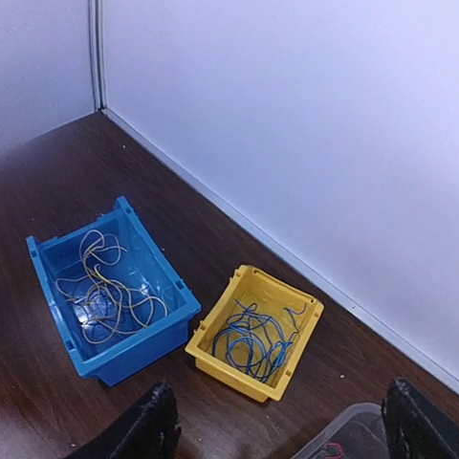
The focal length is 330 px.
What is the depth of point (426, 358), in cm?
47.8
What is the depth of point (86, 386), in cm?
33.4
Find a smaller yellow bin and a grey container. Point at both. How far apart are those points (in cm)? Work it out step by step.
Smaller yellow bin: pixel (257, 292), depth: about 48.0 cm
Grey container: pixel (355, 435), depth: about 30.9 cm
Difference in the image plane: about 18.2 cm
Depth difference = 48.0 - 30.9 = 17.1 cm
Total distance = sqrt(difference in the image plane^2 + depth difference^2) = sqrt(18.2^2 + 17.1^2) = 25.0 cm
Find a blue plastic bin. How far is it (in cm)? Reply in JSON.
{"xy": [113, 360], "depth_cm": 27.7}
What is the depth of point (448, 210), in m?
0.356
